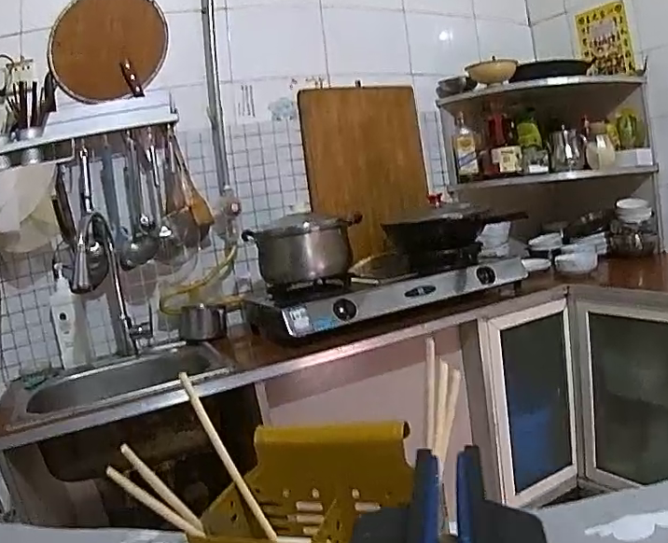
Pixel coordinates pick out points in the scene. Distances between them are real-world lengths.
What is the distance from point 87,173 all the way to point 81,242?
1.003ft

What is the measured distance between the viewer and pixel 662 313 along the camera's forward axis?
1.234 metres

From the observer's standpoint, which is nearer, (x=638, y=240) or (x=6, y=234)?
(x=6, y=234)

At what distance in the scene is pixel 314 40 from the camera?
71.61 inches

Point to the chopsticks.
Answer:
(441,400)

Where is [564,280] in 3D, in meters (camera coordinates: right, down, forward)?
(0.664, 0.021, 1.570)

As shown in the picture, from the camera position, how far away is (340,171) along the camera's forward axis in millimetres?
1846

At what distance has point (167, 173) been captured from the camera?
5.281 feet

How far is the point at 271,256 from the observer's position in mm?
1449

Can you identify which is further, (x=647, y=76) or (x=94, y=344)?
(x=647, y=76)

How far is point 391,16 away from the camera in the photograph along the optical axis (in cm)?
192.9

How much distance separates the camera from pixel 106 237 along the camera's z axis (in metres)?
1.437

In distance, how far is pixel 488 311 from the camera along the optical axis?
1.421m

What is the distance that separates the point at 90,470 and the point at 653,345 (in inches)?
54.56

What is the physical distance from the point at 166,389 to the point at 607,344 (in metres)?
1.141

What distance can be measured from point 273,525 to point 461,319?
1058 mm

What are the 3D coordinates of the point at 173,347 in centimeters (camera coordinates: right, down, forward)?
(-43.9, 19.8, 151.5)

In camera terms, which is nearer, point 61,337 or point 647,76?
point 61,337
